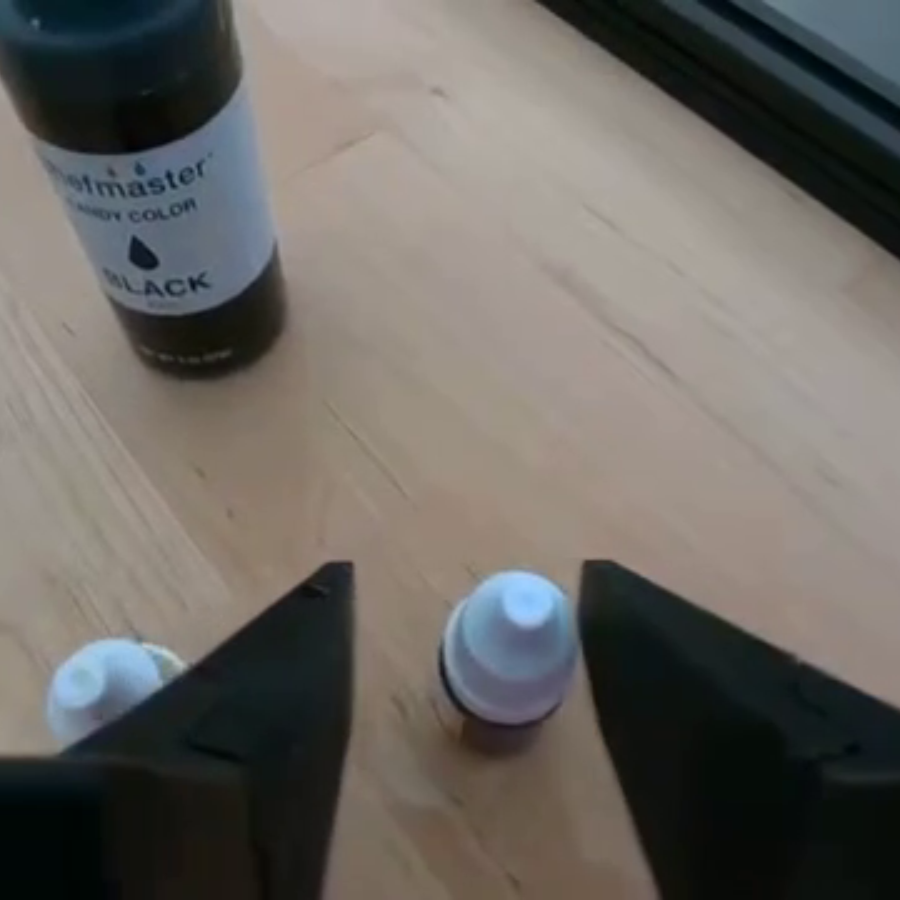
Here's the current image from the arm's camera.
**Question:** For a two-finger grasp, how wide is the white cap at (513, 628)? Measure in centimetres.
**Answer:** Best guess: 1.7 centimetres.

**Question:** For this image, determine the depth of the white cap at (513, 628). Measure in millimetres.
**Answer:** Around 95 millimetres.

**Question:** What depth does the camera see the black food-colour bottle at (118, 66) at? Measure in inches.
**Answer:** Maybe 4.0 inches.

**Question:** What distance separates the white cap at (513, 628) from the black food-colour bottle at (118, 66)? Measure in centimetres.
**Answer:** Roughly 8.5 centimetres.

